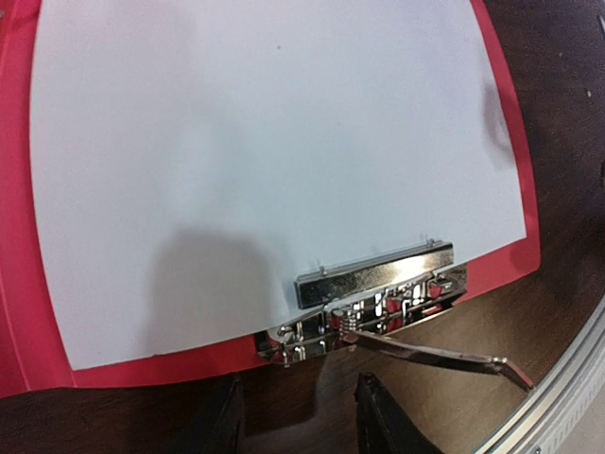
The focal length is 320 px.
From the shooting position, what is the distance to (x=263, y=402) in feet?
0.351

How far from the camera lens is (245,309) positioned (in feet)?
0.336

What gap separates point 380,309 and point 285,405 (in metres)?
0.052

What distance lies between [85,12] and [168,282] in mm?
107

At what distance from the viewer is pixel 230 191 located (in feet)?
0.336

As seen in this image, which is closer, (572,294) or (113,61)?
(113,61)

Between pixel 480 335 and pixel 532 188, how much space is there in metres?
0.091

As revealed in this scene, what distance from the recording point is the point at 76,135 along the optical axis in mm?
86

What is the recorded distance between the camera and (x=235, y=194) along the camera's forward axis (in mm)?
103

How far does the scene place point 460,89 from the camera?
0.137 m

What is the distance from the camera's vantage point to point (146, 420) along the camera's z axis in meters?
0.093

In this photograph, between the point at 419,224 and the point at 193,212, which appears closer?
the point at 193,212

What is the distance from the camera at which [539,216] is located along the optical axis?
0.516 ft

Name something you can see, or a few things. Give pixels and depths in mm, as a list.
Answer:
- big sheet (265,142): 106 mm
- red folder (19,236): 79 mm
- clip (373,288): 113 mm

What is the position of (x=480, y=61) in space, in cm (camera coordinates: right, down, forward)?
(10.1, -9.0, 14.5)

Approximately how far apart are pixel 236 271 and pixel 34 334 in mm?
77

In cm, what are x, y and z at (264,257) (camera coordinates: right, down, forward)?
(-1.2, 1.2, 10.5)

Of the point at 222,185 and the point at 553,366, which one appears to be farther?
the point at 553,366
